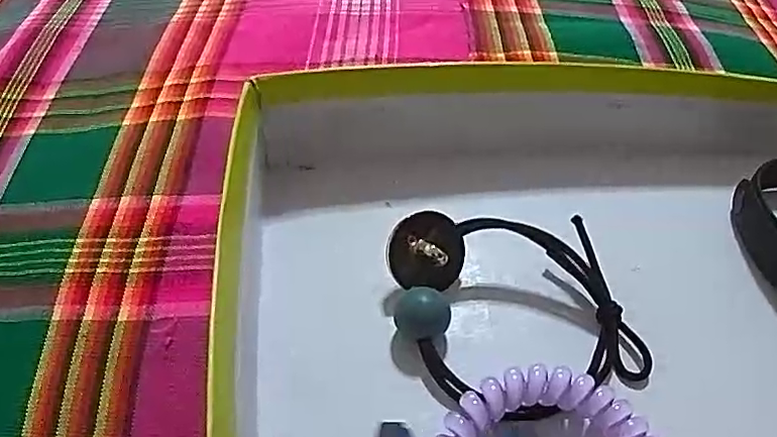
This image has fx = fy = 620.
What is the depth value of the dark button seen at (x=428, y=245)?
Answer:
14.8 centimetres
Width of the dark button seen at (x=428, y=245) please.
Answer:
1.9 centimetres
